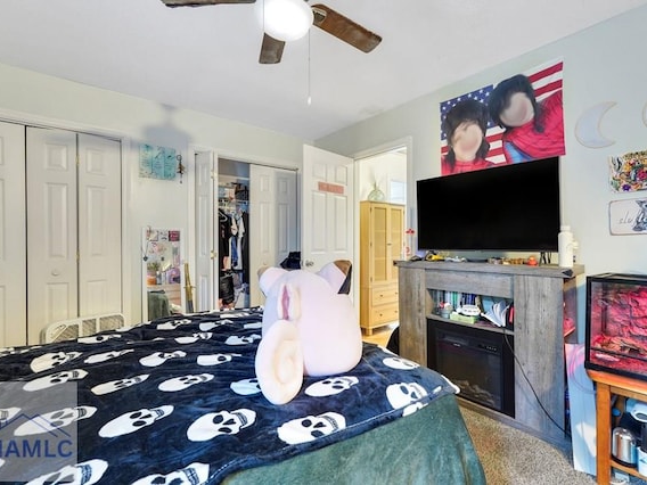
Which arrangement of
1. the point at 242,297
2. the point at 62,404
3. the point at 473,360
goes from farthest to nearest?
the point at 242,297 → the point at 473,360 → the point at 62,404

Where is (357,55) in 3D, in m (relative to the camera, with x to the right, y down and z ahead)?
(0.24, -1.31, 2.23)

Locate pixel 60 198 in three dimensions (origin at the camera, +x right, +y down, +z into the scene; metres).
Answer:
(-2.12, -0.36, 2.70)

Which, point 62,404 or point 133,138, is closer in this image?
point 62,404

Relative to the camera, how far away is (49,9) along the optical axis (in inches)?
73.4

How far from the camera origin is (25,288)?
101 inches

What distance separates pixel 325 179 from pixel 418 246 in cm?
126

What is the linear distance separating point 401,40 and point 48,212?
295 centimetres

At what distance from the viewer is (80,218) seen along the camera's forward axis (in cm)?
278

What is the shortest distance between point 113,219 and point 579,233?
359 cm

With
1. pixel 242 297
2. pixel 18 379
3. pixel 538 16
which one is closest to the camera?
pixel 18 379

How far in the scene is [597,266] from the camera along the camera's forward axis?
1.85 meters

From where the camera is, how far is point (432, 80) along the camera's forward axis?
2544 millimetres

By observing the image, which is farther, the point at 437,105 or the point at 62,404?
the point at 437,105

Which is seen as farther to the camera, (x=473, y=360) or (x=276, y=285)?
(x=473, y=360)

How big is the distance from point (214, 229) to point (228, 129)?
1.09m

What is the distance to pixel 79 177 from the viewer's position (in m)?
2.78

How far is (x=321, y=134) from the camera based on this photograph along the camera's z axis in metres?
3.94

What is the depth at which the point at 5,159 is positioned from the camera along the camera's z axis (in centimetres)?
250

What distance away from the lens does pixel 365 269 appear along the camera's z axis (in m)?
4.12

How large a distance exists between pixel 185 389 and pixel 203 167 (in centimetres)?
272

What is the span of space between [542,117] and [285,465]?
96.7 inches

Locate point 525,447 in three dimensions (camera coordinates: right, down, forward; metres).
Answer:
(1.14, 1.15, 1.75)
